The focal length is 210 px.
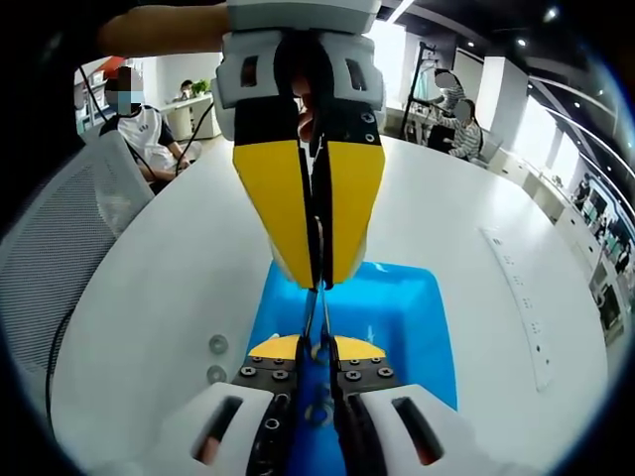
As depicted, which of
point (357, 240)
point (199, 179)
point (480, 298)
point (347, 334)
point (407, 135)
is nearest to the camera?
point (357, 240)

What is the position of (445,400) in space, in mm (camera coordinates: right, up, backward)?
(75, -93, -80)

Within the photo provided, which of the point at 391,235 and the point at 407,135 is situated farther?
the point at 407,135

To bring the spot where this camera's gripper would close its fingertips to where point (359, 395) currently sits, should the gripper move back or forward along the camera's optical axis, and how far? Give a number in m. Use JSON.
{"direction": "back", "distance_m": 0.071}

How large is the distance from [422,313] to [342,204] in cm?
12.2

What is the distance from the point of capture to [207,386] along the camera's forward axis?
0.112m

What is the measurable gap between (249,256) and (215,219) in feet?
0.271

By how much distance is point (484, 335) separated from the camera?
0.504ft

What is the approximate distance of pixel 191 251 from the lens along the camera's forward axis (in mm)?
203

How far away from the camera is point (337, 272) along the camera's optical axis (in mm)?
67

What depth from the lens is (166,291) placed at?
164 millimetres

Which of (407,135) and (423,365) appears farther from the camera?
(407,135)

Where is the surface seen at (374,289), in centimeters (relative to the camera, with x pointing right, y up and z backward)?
(4.3, -3.6, -15.6)

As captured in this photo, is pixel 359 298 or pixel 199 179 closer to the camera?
pixel 359 298

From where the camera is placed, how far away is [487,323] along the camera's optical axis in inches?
6.43

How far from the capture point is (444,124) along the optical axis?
5.200ft

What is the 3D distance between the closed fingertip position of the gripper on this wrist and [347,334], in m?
0.037

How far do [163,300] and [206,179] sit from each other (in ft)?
0.770

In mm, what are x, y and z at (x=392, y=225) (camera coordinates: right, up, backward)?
(97, 22, -265)

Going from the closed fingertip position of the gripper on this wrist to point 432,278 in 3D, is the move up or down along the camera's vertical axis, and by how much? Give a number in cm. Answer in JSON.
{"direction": "up", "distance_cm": 3.5}

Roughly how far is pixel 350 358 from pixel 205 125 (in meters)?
3.644

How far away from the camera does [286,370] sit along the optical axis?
0.235 feet

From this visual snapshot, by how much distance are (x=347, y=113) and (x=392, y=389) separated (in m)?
0.099

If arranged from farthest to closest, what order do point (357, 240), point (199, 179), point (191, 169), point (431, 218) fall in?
point (191, 169), point (199, 179), point (431, 218), point (357, 240)

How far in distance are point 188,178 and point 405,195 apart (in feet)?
1.283

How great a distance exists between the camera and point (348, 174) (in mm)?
64

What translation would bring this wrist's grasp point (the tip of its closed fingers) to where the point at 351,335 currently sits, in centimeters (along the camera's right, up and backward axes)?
(2.2, -1.3, -3.0)
